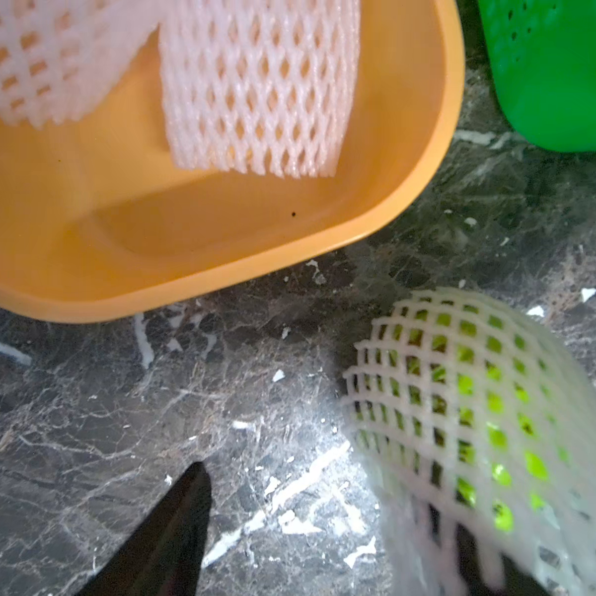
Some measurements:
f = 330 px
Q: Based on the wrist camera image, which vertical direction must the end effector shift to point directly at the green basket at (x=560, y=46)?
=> Up
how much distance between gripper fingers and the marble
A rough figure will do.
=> 6 in
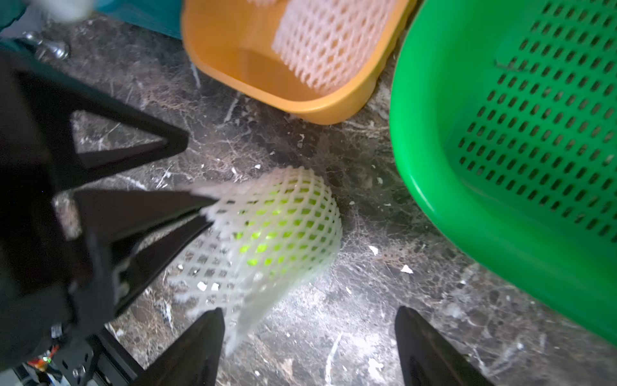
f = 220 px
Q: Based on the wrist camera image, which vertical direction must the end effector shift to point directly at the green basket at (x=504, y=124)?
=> Up
